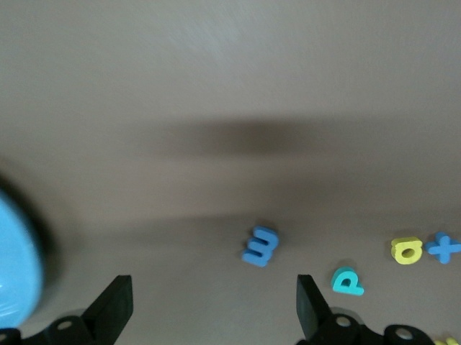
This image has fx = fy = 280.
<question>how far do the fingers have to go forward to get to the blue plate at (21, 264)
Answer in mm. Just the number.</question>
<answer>95</answer>
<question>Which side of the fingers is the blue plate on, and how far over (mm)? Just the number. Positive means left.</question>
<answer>+189</answer>
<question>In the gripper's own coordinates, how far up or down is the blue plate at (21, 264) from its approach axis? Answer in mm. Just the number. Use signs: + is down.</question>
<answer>+30</answer>
